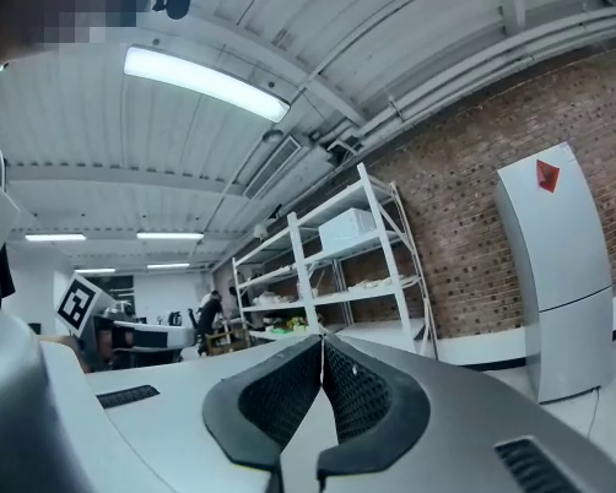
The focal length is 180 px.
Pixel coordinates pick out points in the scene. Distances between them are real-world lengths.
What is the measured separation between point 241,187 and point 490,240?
318.4 centimetres

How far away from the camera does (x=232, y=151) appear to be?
2077 millimetres

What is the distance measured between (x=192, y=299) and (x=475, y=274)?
7.24 m

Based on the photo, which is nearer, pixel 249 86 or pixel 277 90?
pixel 249 86

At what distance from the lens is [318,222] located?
2030 mm

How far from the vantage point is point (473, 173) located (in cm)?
122.3

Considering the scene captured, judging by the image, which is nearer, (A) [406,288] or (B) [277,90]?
(B) [277,90]

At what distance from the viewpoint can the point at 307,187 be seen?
8.621 ft

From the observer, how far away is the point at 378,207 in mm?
1278

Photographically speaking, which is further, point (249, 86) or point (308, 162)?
point (308, 162)

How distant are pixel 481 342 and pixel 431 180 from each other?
159.1 cm

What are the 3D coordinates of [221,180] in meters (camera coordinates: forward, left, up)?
(2.576, 1.300, 0.974)

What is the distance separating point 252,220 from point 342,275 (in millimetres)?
2679

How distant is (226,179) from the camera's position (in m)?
2.59

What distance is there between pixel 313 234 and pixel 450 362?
2.13 meters

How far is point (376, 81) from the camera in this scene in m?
1.41

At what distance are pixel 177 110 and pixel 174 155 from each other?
0.64m

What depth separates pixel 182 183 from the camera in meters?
2.20

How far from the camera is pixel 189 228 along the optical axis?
3.82 meters

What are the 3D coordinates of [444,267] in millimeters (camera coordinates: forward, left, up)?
(1447, -1252, -201)

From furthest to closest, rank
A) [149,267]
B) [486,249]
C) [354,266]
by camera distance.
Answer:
1. [149,267]
2. [354,266]
3. [486,249]

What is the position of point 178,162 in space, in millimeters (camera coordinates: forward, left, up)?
(1976, 1634, 1043)

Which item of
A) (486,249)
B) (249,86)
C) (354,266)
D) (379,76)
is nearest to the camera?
(249,86)
